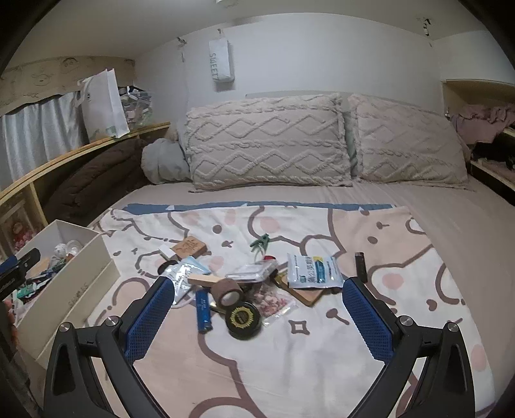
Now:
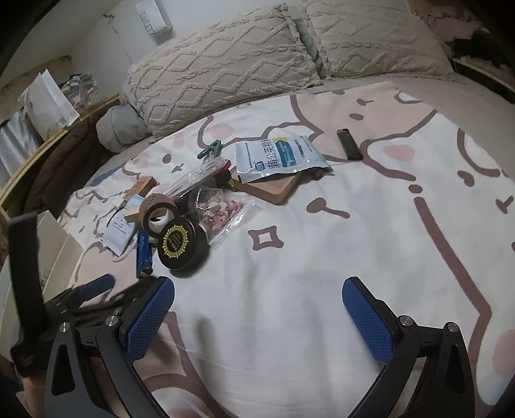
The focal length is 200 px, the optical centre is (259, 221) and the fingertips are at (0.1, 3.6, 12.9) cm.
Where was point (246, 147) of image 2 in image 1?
[294, 260]
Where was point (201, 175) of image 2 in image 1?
[264, 276]
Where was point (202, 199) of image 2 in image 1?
[261, 291]
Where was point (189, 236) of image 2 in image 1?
[253, 317]
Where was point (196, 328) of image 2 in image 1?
[252, 372]
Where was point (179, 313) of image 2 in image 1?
[239, 362]
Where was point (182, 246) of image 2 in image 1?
[247, 322]
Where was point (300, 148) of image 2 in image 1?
[330, 269]
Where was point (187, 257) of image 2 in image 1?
[249, 330]
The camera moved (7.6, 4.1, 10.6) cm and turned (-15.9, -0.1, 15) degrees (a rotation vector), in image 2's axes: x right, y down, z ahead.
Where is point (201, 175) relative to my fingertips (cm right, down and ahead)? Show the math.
In image 1: (264, 276)
Lens distortion: small
Corrected for the turn = (264, 276) rotated by (15.9, 0.1, -15) degrees = (271, 217)
Shift in x = 271 - 201 = 70 px
Pixels from centre = 271 - 259 = 12 px
Depth = (focal length * move right - pixels from centre * move ahead) / shift = (200 * 7.6 - 12 * 10.6) / 70 = (1520 - 127.2) / 70 = 1392.8 / 70 = 19.9 cm
Right of the camera ~ -6.0 cm
Down from the camera ~ -4.8 cm
From the fingertips = (right, down, depth) - fingertips = (-6.0, -4.8, 19.9) - (0.1, 3.6, 12.9) = (-6.1, -8.4, 7.0) cm
Between the fingers? no
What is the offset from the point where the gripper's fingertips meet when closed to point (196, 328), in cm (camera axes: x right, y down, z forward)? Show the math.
In image 1: (252, 372)
Lens distortion: too large to triangulate
Depth by eye ~ 12.3 cm
Right of the camera ~ -4.5 cm
Down from the camera ~ 7.7 cm
From the fingertips = (right, down, depth) - fingertips = (-4.5, 7.7, 12.3) - (0.1, 3.6, 12.9) = (-4.6, 4.1, -0.6) cm
Between the fingers? no
